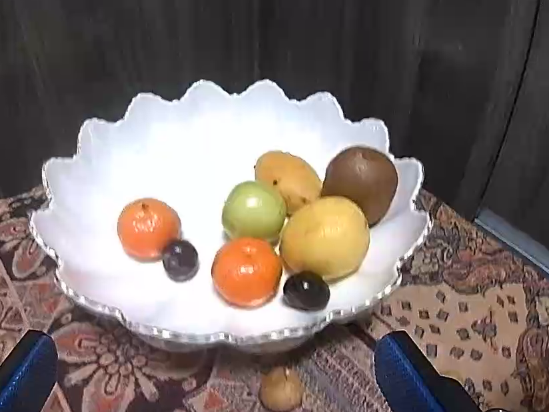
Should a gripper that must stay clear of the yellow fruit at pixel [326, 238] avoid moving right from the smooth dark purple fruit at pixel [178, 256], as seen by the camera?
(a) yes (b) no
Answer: (a)
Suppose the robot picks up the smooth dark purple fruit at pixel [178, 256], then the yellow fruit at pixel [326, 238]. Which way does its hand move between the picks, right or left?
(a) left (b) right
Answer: (b)
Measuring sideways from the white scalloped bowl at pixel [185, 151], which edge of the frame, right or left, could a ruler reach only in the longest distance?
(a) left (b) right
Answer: (b)
